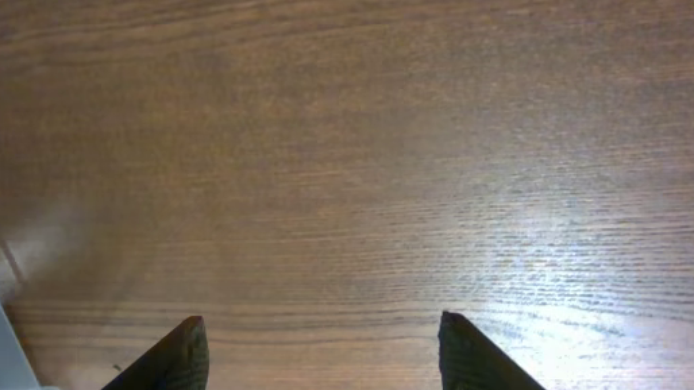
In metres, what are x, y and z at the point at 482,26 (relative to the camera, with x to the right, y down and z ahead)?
(0.057, -0.072, 0.188)

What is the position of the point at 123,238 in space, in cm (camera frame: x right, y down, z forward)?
(-12.4, 2.4, 23.3)

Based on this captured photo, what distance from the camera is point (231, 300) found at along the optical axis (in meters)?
0.246

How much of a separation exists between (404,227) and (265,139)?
8.2 centimetres

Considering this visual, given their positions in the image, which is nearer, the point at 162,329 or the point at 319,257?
the point at 319,257

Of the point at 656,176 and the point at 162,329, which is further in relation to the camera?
the point at 162,329

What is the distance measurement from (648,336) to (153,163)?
27.4cm

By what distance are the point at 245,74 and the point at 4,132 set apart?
0.440 feet

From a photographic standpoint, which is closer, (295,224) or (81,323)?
(295,224)

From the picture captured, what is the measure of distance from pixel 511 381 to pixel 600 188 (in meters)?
0.175

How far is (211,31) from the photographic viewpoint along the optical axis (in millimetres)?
191

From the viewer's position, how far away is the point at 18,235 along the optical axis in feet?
0.773

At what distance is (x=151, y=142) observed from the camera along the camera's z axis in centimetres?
21.2

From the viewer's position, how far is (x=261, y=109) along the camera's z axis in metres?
0.204

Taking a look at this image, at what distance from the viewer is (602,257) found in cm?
22.8

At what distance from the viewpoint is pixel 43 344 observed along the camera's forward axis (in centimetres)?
26.5

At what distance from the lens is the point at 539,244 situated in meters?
0.226

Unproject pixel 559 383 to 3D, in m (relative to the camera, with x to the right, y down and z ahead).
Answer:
(0.119, 0.106, 0.259)

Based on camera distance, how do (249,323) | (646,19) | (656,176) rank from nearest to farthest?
(646,19), (656,176), (249,323)

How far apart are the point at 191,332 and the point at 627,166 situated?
0.206 m

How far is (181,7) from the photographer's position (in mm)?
188

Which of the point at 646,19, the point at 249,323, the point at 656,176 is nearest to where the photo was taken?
the point at 646,19

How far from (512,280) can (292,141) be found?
13.4 cm
